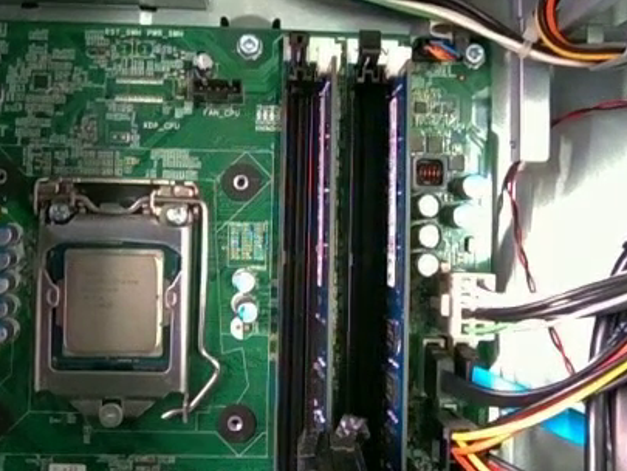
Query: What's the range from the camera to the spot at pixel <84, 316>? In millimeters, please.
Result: 182 mm
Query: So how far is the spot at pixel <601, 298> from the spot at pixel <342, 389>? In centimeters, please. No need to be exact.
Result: 8 cm
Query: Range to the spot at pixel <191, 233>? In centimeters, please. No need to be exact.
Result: 19 cm
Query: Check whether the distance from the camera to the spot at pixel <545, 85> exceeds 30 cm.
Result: No
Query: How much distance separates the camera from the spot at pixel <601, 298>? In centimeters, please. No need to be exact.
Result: 15 cm
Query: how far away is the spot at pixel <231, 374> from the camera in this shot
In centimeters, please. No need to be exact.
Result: 19 cm
